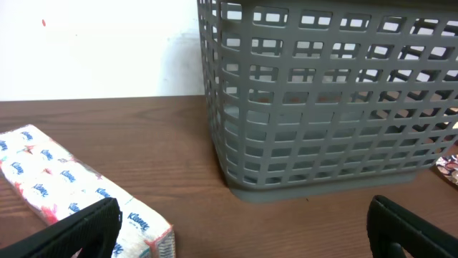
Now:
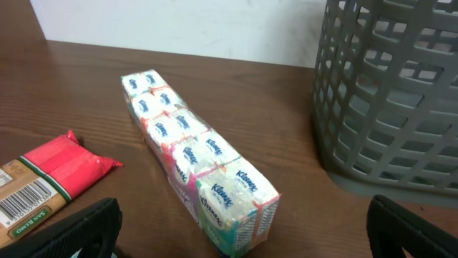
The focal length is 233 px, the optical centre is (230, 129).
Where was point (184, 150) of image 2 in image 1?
[69, 207]
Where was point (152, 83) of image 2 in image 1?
[29, 140]
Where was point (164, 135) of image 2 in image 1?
[44, 196]
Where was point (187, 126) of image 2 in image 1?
[73, 180]
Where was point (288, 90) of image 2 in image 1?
[190, 119]
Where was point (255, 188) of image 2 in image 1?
[146, 226]
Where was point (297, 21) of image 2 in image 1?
[188, 55]
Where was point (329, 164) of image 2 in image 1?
[229, 182]
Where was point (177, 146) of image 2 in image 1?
[60, 205]
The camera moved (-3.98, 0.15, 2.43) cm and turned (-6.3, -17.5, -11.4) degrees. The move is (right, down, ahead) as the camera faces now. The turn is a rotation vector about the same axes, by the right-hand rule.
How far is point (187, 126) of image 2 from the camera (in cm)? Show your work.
Same point in image 1: (73, 180)
Lens distortion: small
Corrected for the turn = (73, 180) rotated by (6.3, 17.5, 11.4) degrees = (158, 128)
Shift in x = 158 - 187 = -29 px
Pixels from centre = 158 - 230 = -72 px
Depth = (focal length · move right - pixels from centre · move ahead) / shift = (233 · (-3.98) - (-72) · 2.43) / (-29) = (-927.34 - (-174.96)) / (-29) = -752.38 / (-29) = 25.9 cm
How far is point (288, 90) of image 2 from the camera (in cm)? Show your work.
Same point in image 1: (190, 119)
Lens distortion: small
Corrected for the turn = (190, 119) rotated by (6.3, 17.5, 11.4) degrees = (267, 92)
Shift in x = 267 - 288 = -21 px
Pixels from centre = 267 - 230 = 37 px
Depth = (focal length · move right - pixels from centre · move ahead) / shift = (233 · (-3.98) - 37 · 2.43) / (-21) = (-927.34 - 89.91) / (-21) = -1017.25 / (-21) = 48.4 cm
